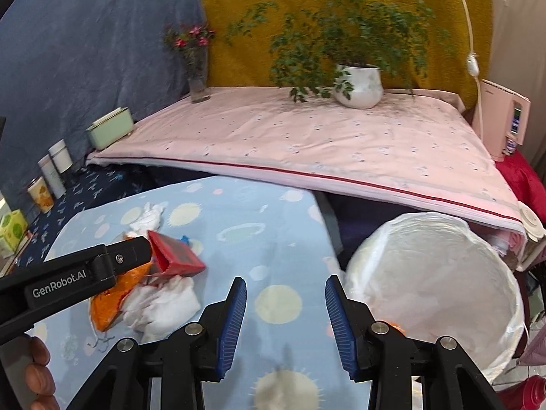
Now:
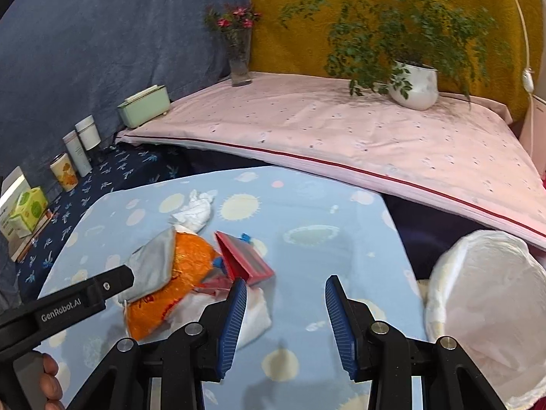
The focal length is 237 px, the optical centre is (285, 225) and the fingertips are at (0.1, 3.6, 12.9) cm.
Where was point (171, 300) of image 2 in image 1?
[123, 291]
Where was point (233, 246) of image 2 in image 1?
[161, 241]
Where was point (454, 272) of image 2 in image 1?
[375, 255]
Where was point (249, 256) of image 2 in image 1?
[180, 252]
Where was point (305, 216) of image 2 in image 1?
[237, 217]
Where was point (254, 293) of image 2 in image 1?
[183, 281]
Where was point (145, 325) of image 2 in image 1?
[105, 316]
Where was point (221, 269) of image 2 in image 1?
[159, 264]
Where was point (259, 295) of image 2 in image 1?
[190, 285]
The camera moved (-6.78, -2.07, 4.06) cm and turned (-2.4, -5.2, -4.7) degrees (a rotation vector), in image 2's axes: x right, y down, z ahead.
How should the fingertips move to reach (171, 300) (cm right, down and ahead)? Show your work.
Match in image 1: (123, 291)
Lens distortion: too large to triangulate
Depth ≈ 21.6 cm
Right of the camera ≈ -11.8 cm
Down from the camera ≈ 7.7 cm
Offset = (right, down, depth) − fingertips = (-11.8, 7.7, 21.6) − (0.1, 3.6, 12.9) = (-11.9, 4.1, 8.7) cm
Between the fingers? no
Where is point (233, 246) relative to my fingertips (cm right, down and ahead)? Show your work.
Match in image 1: (161, 241)
Lens distortion: too large to triangulate
Depth ≈ 20.4 cm
Right of the camera = (x − centre x) × depth ÷ focal length = (233 − 285) × 20.4 ÷ 237 = -4.5 cm
Down from the camera = (y − centre y) × depth ÷ focal length = (246 − 225) × 20.4 ÷ 237 = 1.8 cm
Offset = (right, down, depth) − fingertips = (-4.5, 1.8, 20.4) − (0.1, 3.6, 12.9) = (-4.6, -1.8, 7.5) cm
Between the fingers? no
